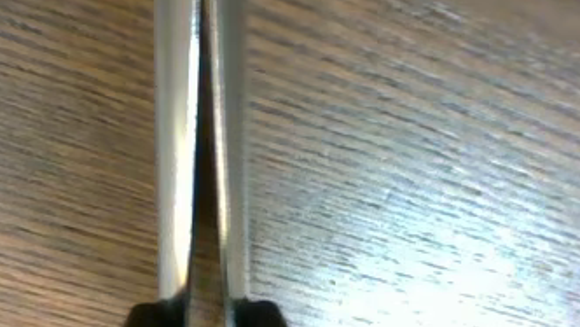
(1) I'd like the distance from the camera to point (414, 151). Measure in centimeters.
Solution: 9.1 centimetres.
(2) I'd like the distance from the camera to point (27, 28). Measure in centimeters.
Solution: 7.1 centimetres.
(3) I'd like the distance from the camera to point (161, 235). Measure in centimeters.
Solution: 9.3 centimetres.
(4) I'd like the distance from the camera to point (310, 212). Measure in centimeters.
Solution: 9.5 centimetres.
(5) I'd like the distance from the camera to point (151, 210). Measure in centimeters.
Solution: 9.0 centimetres.
